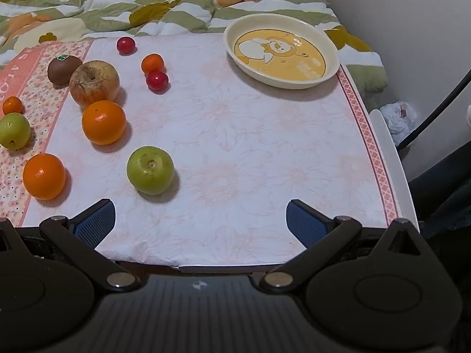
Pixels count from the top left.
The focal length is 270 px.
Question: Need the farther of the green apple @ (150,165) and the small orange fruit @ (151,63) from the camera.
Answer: The small orange fruit

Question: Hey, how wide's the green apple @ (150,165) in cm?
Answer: Approximately 5.1cm

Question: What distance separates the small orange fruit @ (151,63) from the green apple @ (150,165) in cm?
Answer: Approximately 18.7cm

